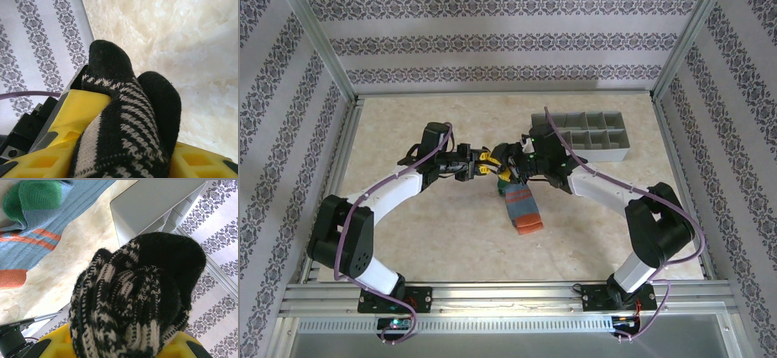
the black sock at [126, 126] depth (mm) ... 63
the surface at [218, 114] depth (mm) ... 207
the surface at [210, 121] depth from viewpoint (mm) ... 222
